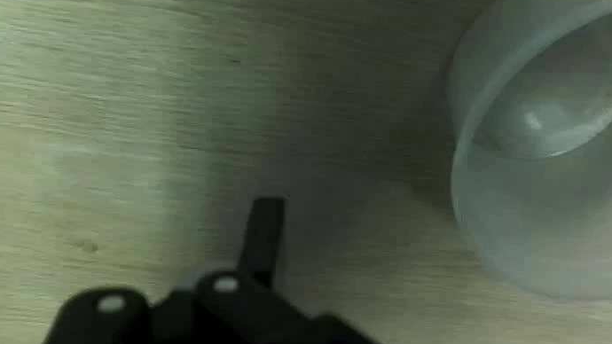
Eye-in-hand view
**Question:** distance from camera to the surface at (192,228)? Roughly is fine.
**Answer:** 30 cm.

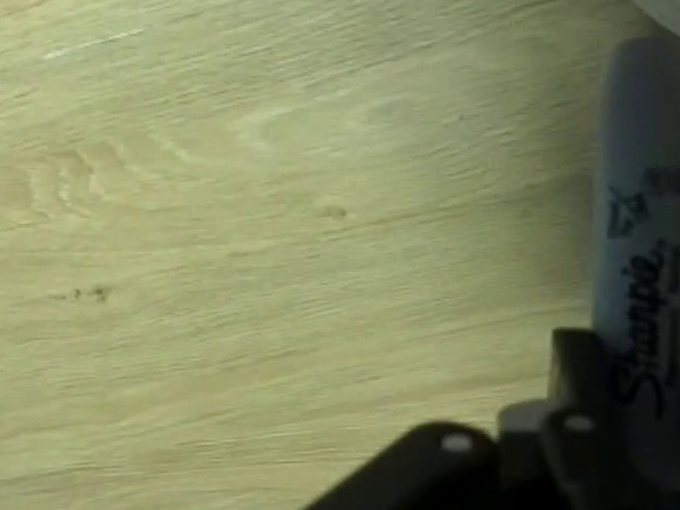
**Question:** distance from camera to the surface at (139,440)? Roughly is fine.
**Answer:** 48 cm.

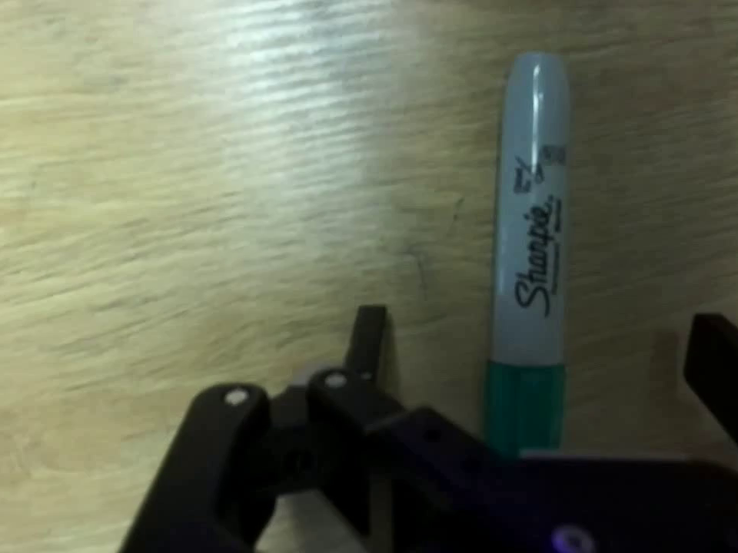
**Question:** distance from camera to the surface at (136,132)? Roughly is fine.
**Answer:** 16 cm.

